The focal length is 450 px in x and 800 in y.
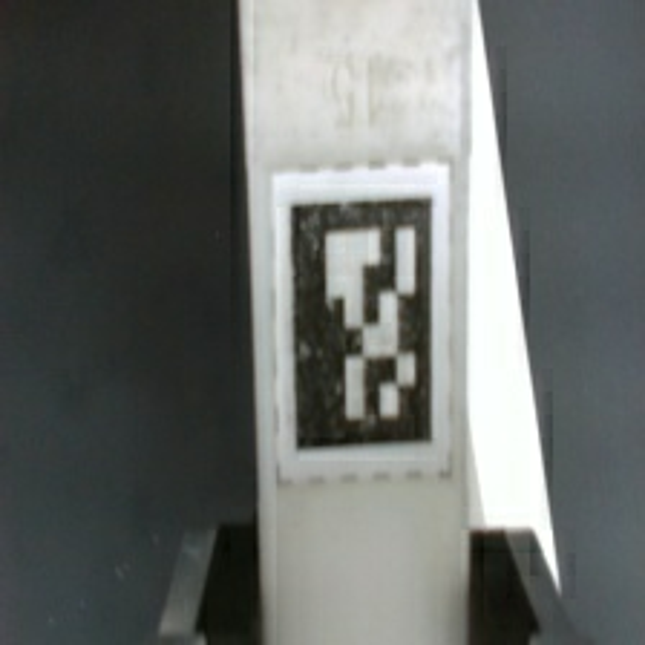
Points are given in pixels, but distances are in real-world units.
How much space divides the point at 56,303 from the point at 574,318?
18.7 centimetres

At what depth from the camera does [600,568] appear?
177 mm

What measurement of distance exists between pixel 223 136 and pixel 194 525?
80mm

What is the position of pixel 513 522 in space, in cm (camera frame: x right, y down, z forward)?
(6.0, 3.7, 14.6)

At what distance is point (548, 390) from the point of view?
0.17 m

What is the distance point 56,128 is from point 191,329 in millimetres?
59

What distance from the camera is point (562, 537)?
17.5 cm

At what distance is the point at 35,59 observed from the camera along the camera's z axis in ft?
0.51

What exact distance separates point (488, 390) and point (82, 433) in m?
0.14

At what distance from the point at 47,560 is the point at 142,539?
1.37 inches

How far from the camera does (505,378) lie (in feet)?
0.47

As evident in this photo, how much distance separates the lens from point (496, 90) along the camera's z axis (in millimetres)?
161

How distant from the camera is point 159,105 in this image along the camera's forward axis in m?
0.16

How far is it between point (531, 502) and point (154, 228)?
136mm

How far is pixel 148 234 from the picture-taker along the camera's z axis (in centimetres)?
16.0

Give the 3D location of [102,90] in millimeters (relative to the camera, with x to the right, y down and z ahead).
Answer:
(-77, -43, 156)

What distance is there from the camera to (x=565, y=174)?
16.5 centimetres

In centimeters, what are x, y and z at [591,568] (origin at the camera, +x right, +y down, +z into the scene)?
(10.3, 5.5, 17.7)
